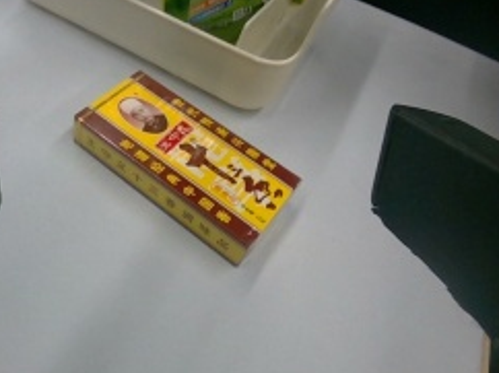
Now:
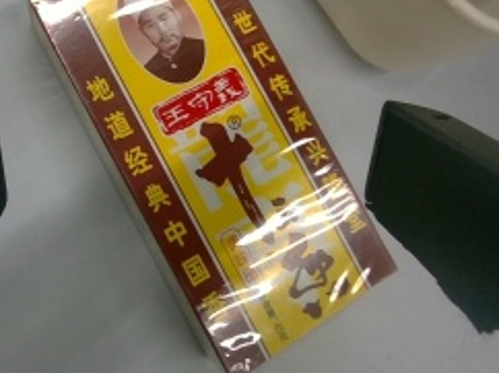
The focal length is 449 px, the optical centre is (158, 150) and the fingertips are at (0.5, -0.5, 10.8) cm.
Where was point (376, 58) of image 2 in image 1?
[247, 105]
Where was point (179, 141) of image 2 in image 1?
[172, 154]
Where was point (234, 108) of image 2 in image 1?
[190, 135]
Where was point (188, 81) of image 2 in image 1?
[165, 131]
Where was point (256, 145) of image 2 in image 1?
[208, 146]
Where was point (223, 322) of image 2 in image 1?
[228, 220]
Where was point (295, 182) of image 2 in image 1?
[234, 156]
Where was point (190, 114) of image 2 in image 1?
[172, 143]
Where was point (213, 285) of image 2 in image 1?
[217, 207]
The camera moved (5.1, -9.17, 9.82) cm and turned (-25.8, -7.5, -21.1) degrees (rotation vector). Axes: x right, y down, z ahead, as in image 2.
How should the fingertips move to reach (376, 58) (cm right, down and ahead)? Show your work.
Match in image 1: (247, 105)
Lens distortion: small
With the camera's turn undone = (247, 105) rotated by (25.8, 7.5, 21.1) degrees = (382, -69)
Disparity in y = -69 - 58 = -127 px
Pixels from centre = -69 - 150 = -219 px
Depth = (focal length × move down - pixels from centre × move ahead) / disparity = (449 × (-9.17) - (-219) × 9.82) / (-127) = (-4117.33 - (-2150.58)) / (-127) = -1966.75 / (-127) = 15.5 cm
Right of the camera = (x - centre x) × depth / focal length = (376 - 158) × 15.5 / 449 = 7.5 cm
Down from the camera = (y - centre y) × depth / focal length = (58 - 150) × 15.5 / 449 = -3.2 cm
Offset = (right, down, depth) - fingertips = (7.5, -3.2, 15.5) - (0.5, -0.5, 10.8) = (7.0, -2.7, 4.7) cm
Between the fingers? no
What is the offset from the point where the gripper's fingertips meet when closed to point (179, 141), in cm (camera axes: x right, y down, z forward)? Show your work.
Match in image 1: (172, 154)
Lens distortion: small
With the camera's turn undone = (172, 154) rotated by (25.8, 7.5, 21.1) degrees = (273, -41)
Disparity in y = -41 - 141 = -182 px
Pixels from centre = -41 - 150 = -191 px
Depth = (focal length × move down - pixels from centre × move ahead) / disparity = (449 × (-9.17) - (-191) × 9.82) / (-182) = (-4117.33 - (-1875.62)) / (-182) = -2241.71 / (-182) = 12.3 cm
Right of the camera = (x - centre x) × depth / focal length = (179 - 158) × 12.3 / 449 = 0.6 cm
Down from the camera = (y - centre y) × depth / focal length = (141 - 150) × 12.3 / 449 = -0.2 cm
Offset = (right, down, depth) - fingertips = (0.6, -0.2, 12.3) - (0.5, -0.5, 10.8) = (0.1, 0.3, 1.5) cm
Between the fingers? maybe
